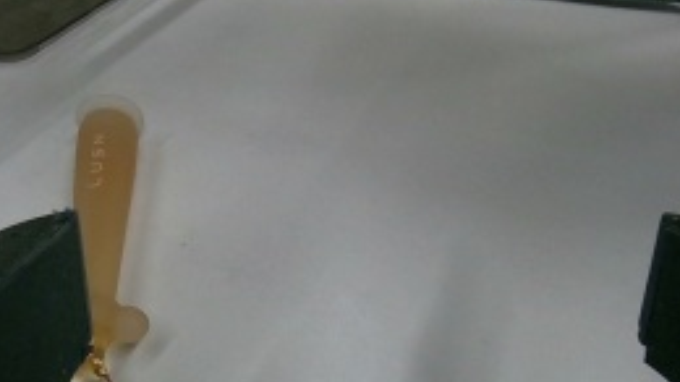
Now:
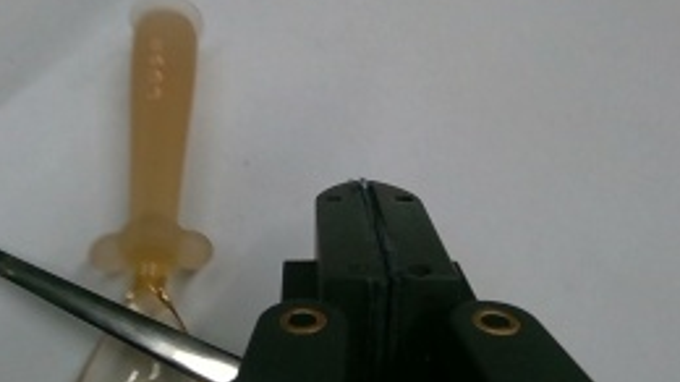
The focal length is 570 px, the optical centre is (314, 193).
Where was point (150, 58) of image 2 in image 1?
[92, 151]
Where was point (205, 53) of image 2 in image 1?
[146, 146]
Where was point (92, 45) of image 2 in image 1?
[41, 143]
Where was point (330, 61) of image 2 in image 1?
[262, 148]
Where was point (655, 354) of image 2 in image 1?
out of view
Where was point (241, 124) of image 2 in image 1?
[179, 207]
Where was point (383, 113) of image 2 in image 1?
[311, 192]
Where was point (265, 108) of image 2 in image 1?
[202, 192]
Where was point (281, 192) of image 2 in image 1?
[216, 267]
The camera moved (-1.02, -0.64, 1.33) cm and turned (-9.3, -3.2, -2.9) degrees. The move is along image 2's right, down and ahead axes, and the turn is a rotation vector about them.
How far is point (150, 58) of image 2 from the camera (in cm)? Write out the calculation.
Match in image 1: (92, 151)
Lens distortion: small
With the camera's turn undone = (92, 151) rotated by (9.3, 3.2, 2.9) degrees = (127, 47)
Parallax in x = 127 - 150 = -23 px
Pixels from centre = 127 - 314 = -187 px
Depth = (focal length · move right - pixels from centre · move ahead) / parallax = (570 · (-1.02) - (-187) · 1.33) / (-23) = (-581.4 - (-248.71)) / (-23) = -332.69 / (-23) = 14.5 cm
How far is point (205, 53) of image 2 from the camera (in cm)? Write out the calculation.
Match in image 1: (146, 146)
Lens distortion: small
With the camera's turn undone = (146, 146) rotated by (9.3, 3.2, 2.9) degrees = (181, 44)
Parallax in x = 181 - 205 = -24 px
Pixels from centre = 181 - 314 = -133 px
Depth = (focal length · move right - pixels from centre · move ahead) / parallax = (570 · (-1.02) - (-133) · 1.33) / (-24) = (-581.4 - (-176.89)) / (-24) = -404.51 / (-24) = 16.9 cm
